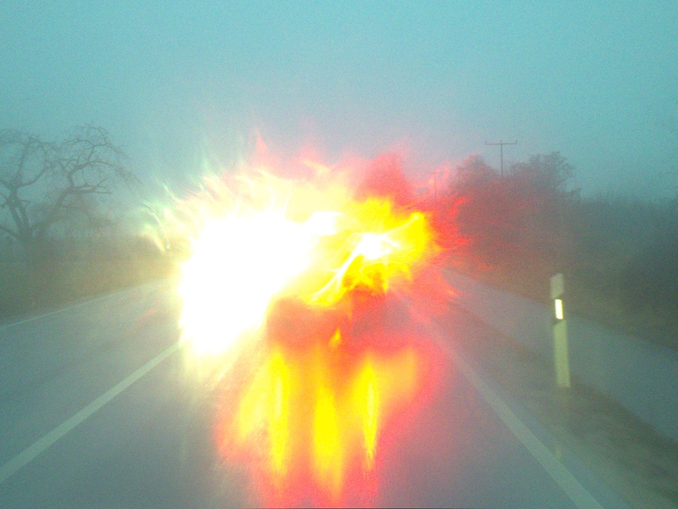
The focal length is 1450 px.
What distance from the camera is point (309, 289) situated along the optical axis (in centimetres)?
2036

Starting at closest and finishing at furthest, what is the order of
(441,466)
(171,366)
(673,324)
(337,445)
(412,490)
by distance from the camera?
1. (412,490)
2. (441,466)
3. (171,366)
4. (337,445)
5. (673,324)

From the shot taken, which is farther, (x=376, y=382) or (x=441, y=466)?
(x=376, y=382)

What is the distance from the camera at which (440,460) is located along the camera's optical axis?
937 cm

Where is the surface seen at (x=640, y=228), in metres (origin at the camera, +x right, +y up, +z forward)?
(6.96, 0.59, 33.39)

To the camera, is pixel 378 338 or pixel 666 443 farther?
pixel 378 338

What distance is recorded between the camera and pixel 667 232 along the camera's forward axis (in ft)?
97.8

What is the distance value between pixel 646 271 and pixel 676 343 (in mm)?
7842

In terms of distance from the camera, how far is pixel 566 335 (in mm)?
13850

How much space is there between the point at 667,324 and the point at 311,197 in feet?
23.9

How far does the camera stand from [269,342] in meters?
20.3

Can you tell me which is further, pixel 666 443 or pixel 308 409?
pixel 308 409

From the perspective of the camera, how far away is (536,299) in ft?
45.8

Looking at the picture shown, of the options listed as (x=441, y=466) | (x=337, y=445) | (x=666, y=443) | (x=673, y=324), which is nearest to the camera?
(x=441, y=466)

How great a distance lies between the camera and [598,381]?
13833mm

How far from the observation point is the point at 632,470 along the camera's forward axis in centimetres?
971

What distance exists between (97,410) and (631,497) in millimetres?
5065

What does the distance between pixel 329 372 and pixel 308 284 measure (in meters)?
1.25

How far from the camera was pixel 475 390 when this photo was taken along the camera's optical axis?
46.4 ft

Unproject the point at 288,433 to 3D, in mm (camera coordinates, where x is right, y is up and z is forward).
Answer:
(-704, -2482, 20301)

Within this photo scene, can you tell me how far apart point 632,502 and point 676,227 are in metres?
22.2

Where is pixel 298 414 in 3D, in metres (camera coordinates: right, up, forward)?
(-0.57, -2.21, 20.27)

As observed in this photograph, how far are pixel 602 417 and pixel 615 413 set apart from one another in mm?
192
